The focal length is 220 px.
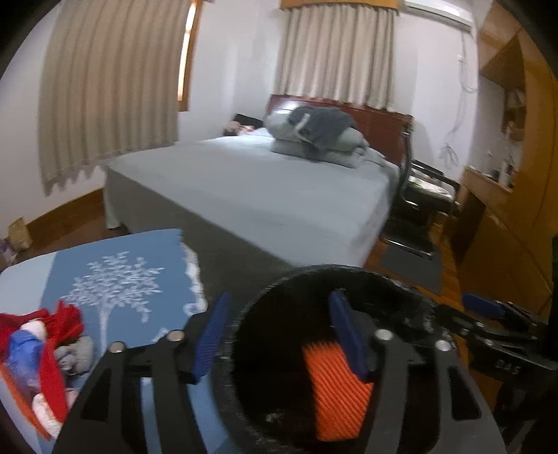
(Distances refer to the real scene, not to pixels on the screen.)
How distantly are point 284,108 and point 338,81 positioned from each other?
2.550 ft

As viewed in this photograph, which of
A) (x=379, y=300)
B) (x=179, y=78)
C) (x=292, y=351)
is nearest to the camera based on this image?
(x=292, y=351)

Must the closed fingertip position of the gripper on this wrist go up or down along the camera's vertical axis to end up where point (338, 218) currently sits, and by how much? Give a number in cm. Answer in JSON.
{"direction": "up", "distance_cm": 9.7}

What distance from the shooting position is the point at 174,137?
1.937 m

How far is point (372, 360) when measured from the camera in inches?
2.69

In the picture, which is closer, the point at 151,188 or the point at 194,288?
the point at 194,288

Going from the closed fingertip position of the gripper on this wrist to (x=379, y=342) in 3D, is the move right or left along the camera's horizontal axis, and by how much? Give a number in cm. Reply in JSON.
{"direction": "right", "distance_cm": 4.2}

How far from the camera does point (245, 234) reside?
57.0 centimetres

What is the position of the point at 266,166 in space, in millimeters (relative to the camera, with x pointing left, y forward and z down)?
(67, 1110, -387)

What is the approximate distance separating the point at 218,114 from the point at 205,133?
321mm

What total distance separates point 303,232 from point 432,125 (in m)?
2.148

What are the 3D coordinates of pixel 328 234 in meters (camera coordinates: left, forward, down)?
(-0.131, 0.552, -0.009)

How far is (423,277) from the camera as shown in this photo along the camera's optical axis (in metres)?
1.139

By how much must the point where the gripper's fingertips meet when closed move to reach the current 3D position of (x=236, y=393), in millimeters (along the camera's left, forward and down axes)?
(41, 39, 120)

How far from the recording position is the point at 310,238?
54.2 cm

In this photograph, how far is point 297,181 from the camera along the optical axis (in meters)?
0.920

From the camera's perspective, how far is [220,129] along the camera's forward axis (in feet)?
8.350

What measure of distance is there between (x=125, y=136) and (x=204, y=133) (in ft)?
3.578

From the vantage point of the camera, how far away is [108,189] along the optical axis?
120.9 cm

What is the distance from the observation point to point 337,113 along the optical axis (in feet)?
4.110

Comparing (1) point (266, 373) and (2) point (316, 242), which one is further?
(2) point (316, 242)

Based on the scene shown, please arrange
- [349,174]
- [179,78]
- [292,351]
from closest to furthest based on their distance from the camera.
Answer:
[292,351] → [349,174] → [179,78]

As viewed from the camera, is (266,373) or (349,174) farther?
(349,174)

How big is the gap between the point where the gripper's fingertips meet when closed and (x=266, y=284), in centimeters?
18.0

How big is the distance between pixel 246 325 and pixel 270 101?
9.289 feet

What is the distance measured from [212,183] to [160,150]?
3.033ft

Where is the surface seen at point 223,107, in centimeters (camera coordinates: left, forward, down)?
(73.8, 240.2, -174.1)
